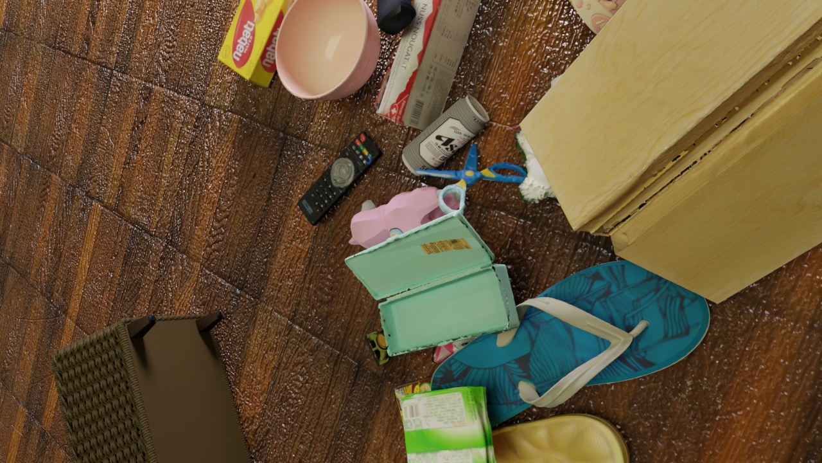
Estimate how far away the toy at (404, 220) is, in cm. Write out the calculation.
Edge pixels: (349, 243), (457, 194)
True size across the line of sight ≈ 14.2 cm
Size in the image = √((457 − 349)² + (243 − 194)²) = 119 px
Focal length ≈ 590 px
Depth = focal length × true size ÷ size in the image = 590 × 14.2 ÷ 119 = 70.4 cm
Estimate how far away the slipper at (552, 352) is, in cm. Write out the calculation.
Edge pixels: (431, 389), (703, 298)
True size across the line of sight ≈ 28.5 cm
Size in the image = √((703 − 431)² + (389 − 298)²) = 287 px
Depth = focal length × true size ÷ size in the image = 590 × 28.5 ÷ 287 = 58.6 cm
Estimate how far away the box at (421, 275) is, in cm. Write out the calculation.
Edge pixels: (380, 319), (506, 267)
True size across the line of sight ≈ 14.7 cm
Size in the image = √((506 − 380)² + (319 − 267)²) = 136 px
Depth = focal length × true size ÷ size in the image = 590 × 14.7 ÷ 136 = 63.8 cm
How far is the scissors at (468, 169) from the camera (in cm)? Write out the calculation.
Edge pixels: (416, 174), (518, 165)
True size across the line of sight ≈ 11.2 cm
Size in the image = √((518 − 416)² + (174 − 165)²) = 102 px
Depth = focal length × true size ÷ size in the image = 590 × 11.2 ÷ 102 = 64.8 cm
